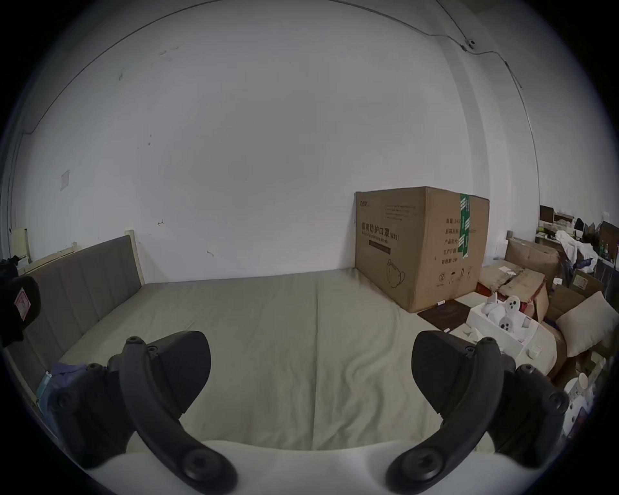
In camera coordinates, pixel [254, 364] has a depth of 43 cm.
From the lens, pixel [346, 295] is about 82 cm away.
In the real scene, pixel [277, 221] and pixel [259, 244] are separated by 18 cm, point to point.
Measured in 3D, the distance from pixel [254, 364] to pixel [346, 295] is 52 cm.
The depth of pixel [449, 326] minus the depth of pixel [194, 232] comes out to -46 cm.
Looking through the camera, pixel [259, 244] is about 106 cm away.
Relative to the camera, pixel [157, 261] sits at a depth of 94 cm.
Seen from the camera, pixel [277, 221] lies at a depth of 105 cm.
